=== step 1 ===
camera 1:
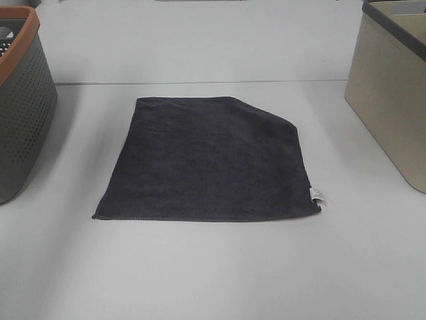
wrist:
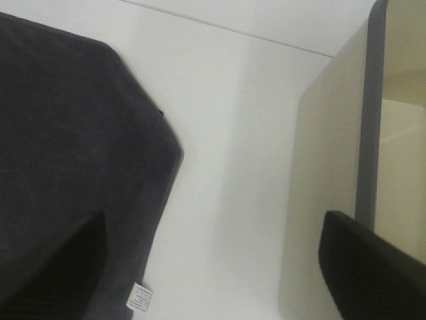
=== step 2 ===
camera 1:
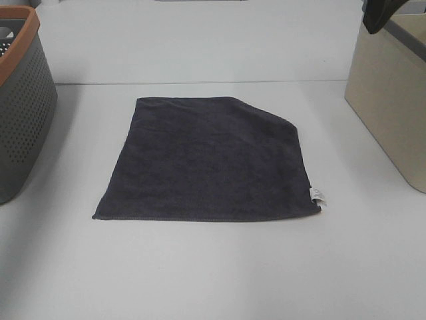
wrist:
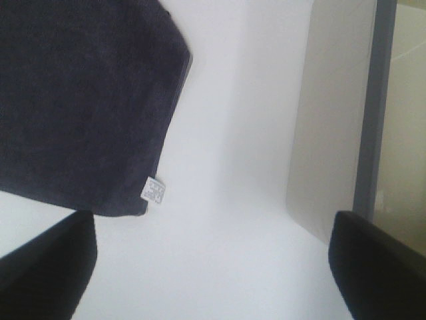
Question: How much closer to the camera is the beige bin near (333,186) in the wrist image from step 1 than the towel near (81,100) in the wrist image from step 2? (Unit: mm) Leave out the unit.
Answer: 82

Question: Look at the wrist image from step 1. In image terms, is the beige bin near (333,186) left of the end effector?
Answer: No

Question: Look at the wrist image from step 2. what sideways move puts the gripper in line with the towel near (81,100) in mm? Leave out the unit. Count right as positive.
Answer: -142

